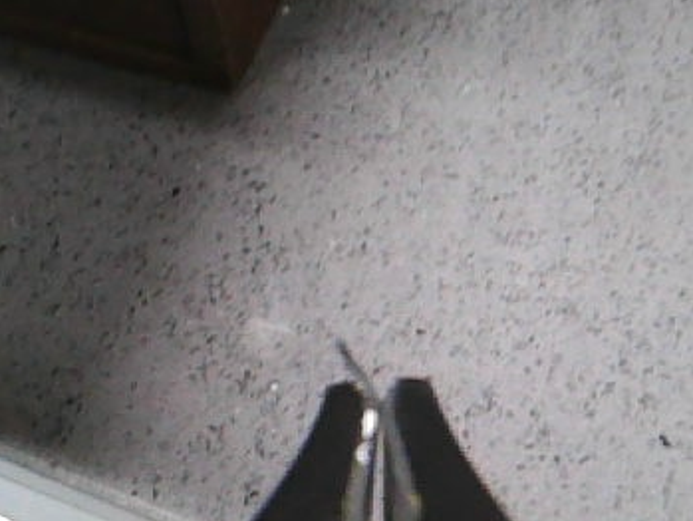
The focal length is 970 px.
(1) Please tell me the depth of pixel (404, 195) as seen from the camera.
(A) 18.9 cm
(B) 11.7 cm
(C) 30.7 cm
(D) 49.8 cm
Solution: (C)
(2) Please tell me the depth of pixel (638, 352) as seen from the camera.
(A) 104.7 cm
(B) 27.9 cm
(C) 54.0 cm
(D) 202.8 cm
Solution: (B)
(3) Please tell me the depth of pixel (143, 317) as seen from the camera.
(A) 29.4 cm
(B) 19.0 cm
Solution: (A)
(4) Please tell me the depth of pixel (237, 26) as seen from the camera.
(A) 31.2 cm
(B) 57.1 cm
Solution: (A)
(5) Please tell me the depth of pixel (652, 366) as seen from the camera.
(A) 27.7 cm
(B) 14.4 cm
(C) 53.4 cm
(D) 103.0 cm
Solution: (A)
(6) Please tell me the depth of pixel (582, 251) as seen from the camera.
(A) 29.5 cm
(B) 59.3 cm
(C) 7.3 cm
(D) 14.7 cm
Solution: (A)
